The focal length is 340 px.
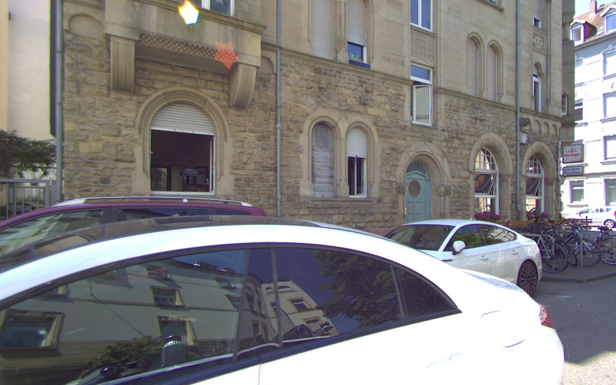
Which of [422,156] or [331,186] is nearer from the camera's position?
[331,186]

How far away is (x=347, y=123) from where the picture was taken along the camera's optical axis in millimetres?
9955

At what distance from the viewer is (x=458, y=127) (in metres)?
12.3

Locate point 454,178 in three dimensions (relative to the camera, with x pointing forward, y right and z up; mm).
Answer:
(12161, 5282, 494)

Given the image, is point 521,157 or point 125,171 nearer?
point 125,171

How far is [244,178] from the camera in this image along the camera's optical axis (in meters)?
8.40

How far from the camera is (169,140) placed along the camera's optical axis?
1260cm

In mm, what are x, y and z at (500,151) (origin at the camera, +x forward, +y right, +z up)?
(13574, 7753, 1585)

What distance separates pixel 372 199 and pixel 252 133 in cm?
412

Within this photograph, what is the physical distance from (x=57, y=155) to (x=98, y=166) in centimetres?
68

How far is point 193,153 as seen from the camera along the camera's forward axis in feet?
42.7

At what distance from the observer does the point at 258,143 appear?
340 inches

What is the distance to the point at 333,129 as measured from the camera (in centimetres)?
978

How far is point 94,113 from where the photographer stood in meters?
6.98

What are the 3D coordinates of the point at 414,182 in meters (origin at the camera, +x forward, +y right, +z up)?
(13.38, 4.20, 0.38)

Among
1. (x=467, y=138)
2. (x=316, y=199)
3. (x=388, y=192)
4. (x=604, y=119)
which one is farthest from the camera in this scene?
(x=604, y=119)

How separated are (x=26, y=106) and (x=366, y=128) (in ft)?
62.6

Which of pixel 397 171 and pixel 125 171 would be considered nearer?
pixel 125 171

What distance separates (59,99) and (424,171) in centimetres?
1035

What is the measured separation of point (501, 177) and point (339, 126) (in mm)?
8047

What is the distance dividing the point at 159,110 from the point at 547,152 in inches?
632

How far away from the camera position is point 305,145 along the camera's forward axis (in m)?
9.29

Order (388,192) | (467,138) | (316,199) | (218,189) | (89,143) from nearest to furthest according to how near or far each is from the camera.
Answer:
(89,143) → (218,189) → (316,199) → (388,192) → (467,138)
